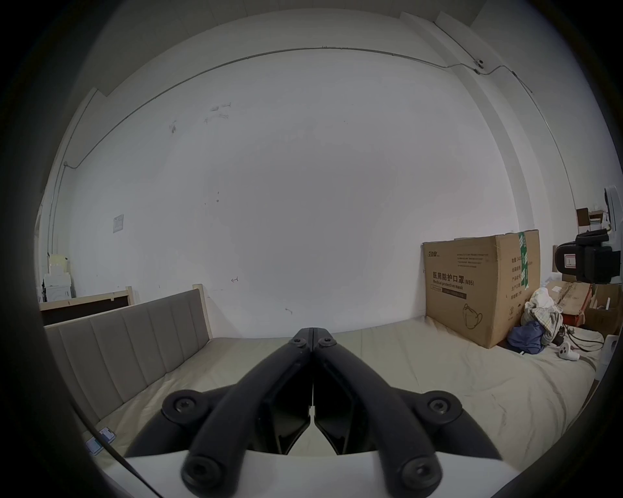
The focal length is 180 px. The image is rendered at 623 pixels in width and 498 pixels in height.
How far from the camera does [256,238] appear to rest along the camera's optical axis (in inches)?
44.11

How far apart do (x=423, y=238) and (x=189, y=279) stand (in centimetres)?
165.2

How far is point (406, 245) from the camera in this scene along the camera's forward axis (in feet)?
3.629

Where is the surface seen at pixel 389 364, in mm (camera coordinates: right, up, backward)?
(324, -482, -630)

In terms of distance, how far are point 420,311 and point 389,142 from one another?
1.238 meters

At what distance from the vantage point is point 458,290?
29.46 inches

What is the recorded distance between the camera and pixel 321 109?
1.140 meters

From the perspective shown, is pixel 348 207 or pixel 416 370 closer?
pixel 416 370

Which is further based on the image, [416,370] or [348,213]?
[348,213]

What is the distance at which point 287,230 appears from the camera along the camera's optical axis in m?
1.119

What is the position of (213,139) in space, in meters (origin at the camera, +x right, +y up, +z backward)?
(-0.773, 0.872, -1.148)

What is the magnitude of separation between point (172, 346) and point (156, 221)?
3.347ft

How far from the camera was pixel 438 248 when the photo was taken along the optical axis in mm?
919

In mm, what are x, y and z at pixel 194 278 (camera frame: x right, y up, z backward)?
(-823, -204, -1116)

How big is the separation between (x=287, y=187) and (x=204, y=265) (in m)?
0.768

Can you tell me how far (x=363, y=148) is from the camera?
112.6 cm

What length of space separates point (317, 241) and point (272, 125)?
92.8 cm

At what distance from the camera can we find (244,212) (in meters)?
1.126

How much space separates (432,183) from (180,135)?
213.1 cm

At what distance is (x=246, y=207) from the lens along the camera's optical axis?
1127mm

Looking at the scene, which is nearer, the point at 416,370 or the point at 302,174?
the point at 416,370
